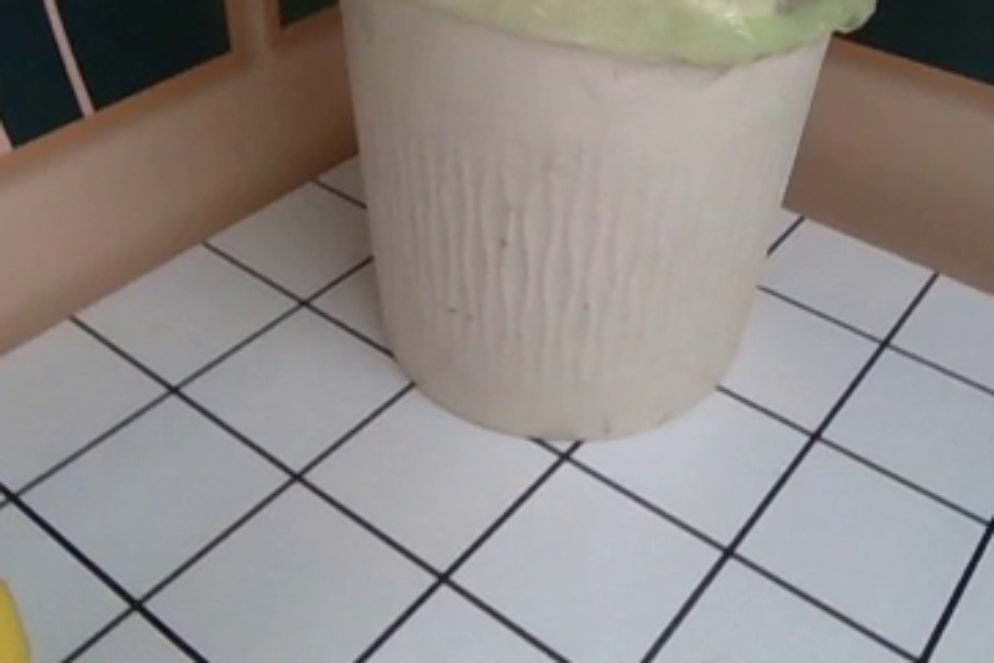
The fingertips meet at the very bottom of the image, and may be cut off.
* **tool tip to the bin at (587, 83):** 34 cm
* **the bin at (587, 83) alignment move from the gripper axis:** right: 1 cm and down: 6 cm
